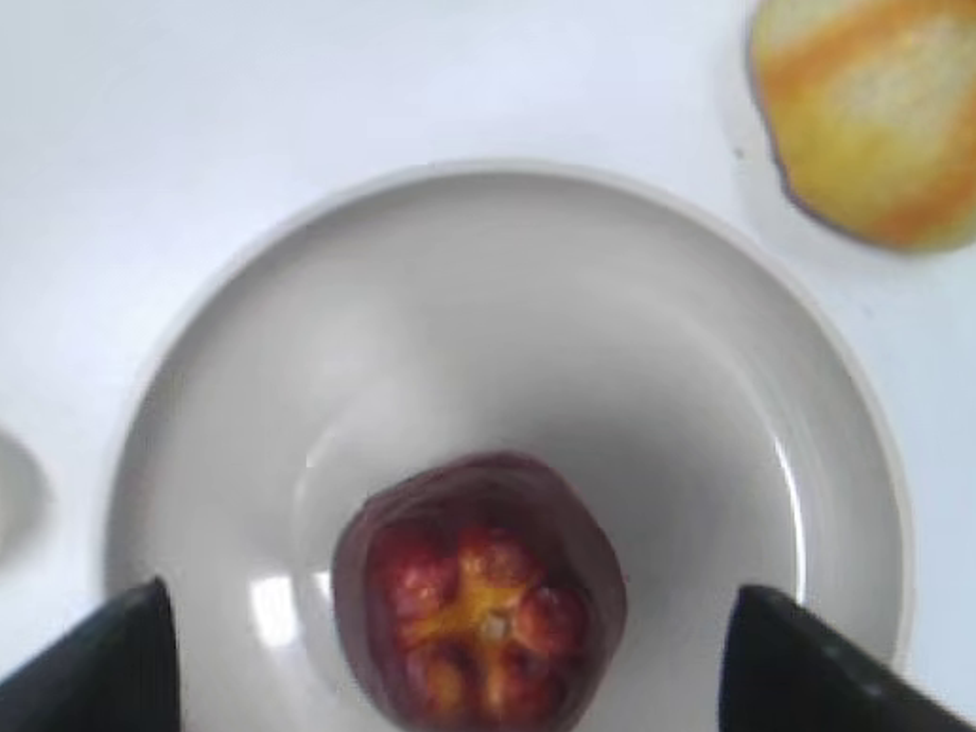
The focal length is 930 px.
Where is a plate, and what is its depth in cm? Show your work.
Pixel: (806, 418)
Edges: (108, 528), (905, 528)
Size in pixels = 905 - 108 = 797 px
Physical size: about 21.9 cm
Distance = focal length * physical size / size in pixels = 930 * 21.9 / 797 = 25.6 cm
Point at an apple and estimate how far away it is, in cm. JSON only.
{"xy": [479, 628], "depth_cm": 18.3}
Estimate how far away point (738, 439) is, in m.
0.27
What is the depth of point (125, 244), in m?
0.26
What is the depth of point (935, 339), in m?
0.27
